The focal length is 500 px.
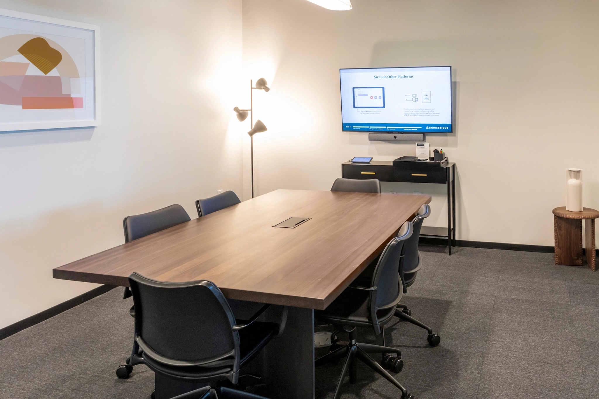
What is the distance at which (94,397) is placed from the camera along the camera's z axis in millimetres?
2637

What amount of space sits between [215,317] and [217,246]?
0.71 metres

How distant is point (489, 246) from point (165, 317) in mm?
4238

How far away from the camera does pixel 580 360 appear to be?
2.90m

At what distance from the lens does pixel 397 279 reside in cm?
266

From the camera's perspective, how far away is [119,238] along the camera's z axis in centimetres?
434

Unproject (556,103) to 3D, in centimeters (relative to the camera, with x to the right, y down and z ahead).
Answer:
(252, -95, 494)

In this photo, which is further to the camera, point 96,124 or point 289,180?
point 289,180

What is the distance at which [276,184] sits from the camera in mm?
6262

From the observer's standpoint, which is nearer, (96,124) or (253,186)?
(96,124)

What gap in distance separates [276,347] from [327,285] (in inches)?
24.9

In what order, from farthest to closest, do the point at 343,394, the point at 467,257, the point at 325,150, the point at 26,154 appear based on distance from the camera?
1. the point at 325,150
2. the point at 467,257
3. the point at 26,154
4. the point at 343,394

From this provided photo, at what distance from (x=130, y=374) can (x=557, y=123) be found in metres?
4.44

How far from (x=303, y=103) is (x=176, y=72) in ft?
5.26

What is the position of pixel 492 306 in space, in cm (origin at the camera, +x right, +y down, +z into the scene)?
(145, 80, 377)

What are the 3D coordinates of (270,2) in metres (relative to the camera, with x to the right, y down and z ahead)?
(-0.34, -2.33, 5.93)

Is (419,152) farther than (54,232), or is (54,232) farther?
(419,152)

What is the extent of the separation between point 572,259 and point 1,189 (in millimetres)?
4772

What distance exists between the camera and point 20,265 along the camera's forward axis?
348 cm

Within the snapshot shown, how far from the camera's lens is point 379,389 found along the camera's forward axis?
8.82ft

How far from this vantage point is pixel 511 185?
522 centimetres

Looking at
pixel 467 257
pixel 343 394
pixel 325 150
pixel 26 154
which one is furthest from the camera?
pixel 325 150

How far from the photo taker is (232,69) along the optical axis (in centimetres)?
598
